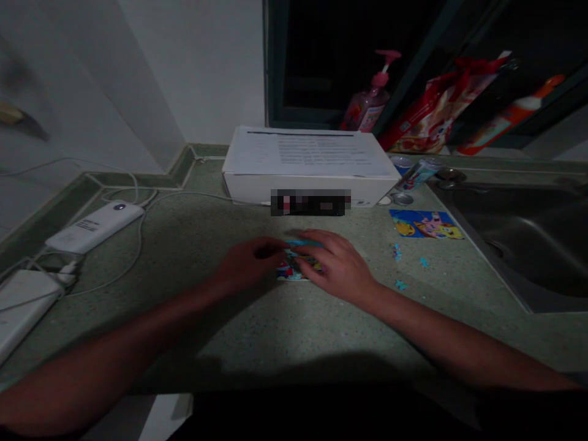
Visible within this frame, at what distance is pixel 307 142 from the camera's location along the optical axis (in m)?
0.432

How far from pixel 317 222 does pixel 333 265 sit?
0.621ft

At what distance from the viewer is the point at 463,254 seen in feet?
1.366

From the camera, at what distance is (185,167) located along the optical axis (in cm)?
49.4

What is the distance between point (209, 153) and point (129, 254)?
398 millimetres

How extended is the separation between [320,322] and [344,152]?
0.430 m

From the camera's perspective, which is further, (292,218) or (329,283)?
(292,218)

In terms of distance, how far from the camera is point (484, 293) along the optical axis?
36.2 centimetres

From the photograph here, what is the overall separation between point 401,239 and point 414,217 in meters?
0.101

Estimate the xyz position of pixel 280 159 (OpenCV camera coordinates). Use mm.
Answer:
(-26, -162, 379)

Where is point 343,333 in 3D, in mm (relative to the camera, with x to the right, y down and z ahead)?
(76, 230, 295)

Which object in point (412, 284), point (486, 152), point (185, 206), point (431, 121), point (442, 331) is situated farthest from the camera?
point (486, 152)

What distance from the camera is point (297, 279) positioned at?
0.340 metres

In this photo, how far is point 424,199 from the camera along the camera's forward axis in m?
0.522

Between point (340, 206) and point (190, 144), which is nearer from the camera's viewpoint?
point (340, 206)

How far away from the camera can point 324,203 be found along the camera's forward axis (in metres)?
0.393

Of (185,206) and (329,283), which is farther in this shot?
(185,206)

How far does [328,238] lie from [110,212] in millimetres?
428

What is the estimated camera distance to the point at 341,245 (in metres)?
0.281

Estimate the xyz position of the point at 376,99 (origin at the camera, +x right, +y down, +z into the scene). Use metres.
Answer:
(0.196, -0.380, 0.454)

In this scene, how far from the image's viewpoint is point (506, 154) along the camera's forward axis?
677 mm

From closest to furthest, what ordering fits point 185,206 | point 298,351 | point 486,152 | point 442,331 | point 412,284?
point 442,331 < point 298,351 < point 412,284 < point 185,206 < point 486,152

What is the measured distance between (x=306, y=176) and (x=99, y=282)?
434 millimetres
